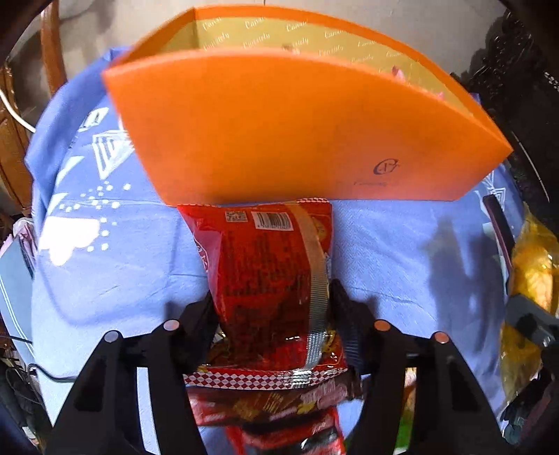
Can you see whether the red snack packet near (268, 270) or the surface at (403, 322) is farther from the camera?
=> The surface at (403, 322)
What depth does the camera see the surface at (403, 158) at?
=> 13 centimetres
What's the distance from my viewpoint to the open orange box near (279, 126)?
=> 10 centimetres
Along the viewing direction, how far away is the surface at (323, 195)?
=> 17 centimetres
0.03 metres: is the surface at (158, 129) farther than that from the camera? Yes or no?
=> Yes
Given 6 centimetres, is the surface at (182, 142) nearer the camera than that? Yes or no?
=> No
